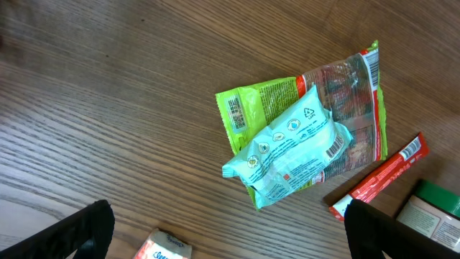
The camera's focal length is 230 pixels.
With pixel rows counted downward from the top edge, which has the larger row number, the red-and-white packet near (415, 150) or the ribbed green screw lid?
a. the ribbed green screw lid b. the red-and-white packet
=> a
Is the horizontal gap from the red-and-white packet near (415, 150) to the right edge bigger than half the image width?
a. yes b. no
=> b
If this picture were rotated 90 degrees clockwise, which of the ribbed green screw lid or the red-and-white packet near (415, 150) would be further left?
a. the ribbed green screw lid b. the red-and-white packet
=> a
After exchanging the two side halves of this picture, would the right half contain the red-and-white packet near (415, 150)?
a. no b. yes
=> a
